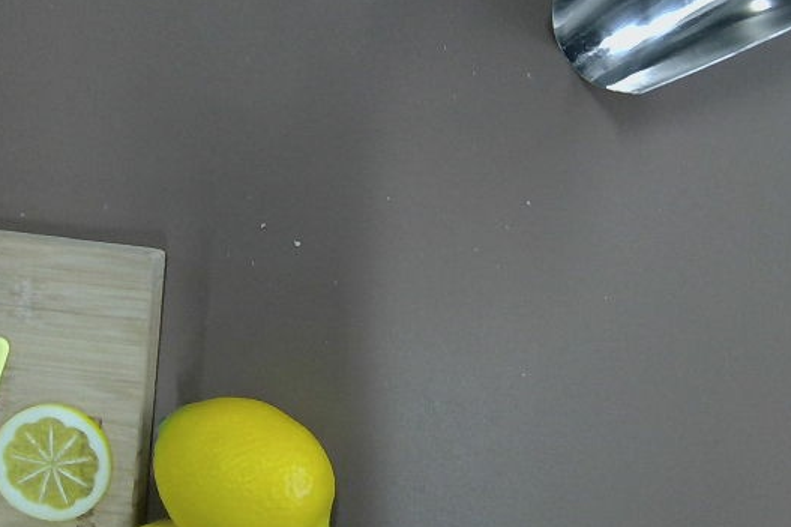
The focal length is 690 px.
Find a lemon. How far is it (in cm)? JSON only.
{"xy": [240, 472], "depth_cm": 30.0}
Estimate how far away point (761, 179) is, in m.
0.345
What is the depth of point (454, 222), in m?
0.351
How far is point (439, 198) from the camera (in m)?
0.350
